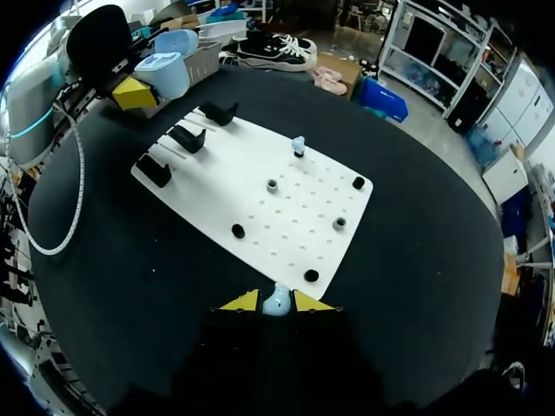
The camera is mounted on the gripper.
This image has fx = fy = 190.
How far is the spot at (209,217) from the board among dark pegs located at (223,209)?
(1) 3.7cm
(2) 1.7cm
(2)

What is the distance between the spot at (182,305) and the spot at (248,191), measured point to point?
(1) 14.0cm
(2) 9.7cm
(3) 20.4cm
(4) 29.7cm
(1)

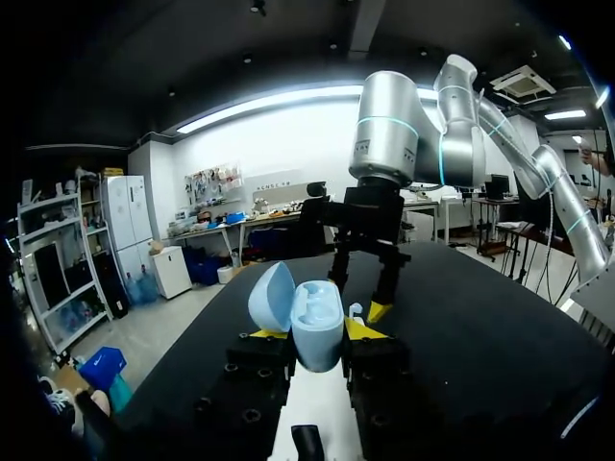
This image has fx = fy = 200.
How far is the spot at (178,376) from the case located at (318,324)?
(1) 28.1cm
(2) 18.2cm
(1)

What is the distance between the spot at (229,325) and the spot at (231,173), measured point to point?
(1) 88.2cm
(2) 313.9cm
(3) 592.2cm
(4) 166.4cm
(2)

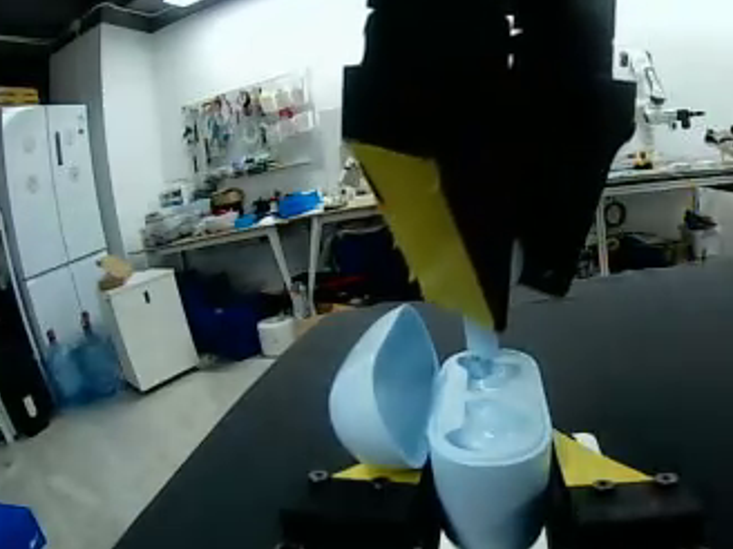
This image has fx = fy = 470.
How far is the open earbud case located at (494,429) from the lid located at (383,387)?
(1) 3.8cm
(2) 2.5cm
(2)

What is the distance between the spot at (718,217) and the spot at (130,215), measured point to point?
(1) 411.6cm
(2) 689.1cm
(1)

